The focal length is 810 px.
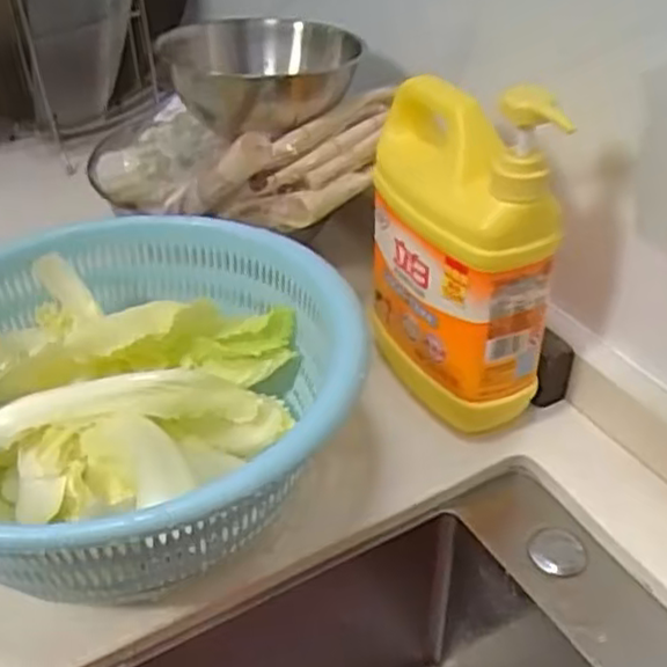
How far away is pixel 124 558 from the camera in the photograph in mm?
401

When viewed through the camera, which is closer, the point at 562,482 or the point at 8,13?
the point at 562,482

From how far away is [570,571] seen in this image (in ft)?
1.71

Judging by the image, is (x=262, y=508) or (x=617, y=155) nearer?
(x=262, y=508)

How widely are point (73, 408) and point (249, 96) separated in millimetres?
262

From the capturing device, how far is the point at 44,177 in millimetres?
955

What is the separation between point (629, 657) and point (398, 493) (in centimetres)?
16.9

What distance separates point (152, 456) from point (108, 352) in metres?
0.08

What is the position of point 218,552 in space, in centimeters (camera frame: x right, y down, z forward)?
(-6.3, 12.0, 44.5)

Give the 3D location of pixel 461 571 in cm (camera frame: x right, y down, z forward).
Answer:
(9.0, 16.7, 57.2)

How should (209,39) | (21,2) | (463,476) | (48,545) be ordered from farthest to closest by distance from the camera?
(21,2), (209,39), (463,476), (48,545)

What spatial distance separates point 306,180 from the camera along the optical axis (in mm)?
625

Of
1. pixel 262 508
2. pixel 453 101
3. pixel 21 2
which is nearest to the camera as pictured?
pixel 262 508

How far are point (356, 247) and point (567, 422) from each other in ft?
0.89

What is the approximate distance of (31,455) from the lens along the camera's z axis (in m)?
0.51

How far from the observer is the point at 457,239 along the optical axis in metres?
0.49

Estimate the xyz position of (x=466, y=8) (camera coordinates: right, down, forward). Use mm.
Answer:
(115, -282, 702)

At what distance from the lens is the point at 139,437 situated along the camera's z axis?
1.653 feet

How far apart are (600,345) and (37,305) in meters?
0.41

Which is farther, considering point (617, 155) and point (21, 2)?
point (21, 2)

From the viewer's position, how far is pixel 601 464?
575 millimetres

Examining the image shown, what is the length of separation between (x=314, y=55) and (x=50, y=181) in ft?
1.33

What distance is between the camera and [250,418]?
0.55m
